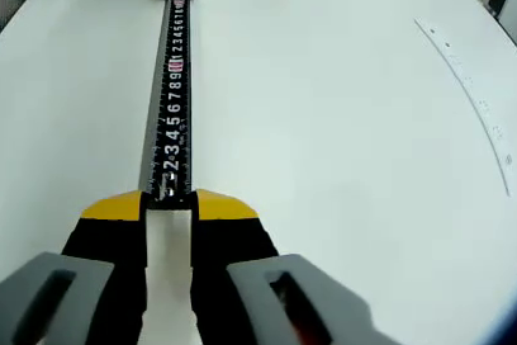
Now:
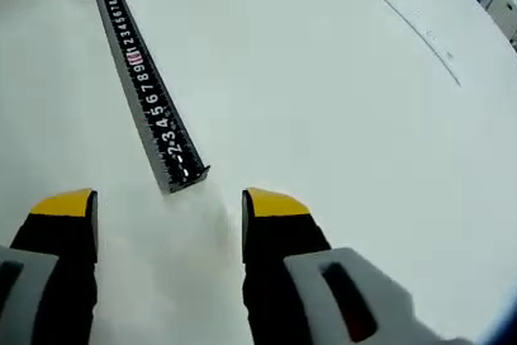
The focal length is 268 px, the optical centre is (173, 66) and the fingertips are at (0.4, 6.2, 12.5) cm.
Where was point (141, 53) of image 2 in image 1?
[183, 62]
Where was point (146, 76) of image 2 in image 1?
[178, 85]
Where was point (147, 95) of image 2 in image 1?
[171, 104]
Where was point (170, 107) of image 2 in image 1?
[187, 121]
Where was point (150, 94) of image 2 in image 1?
[174, 103]
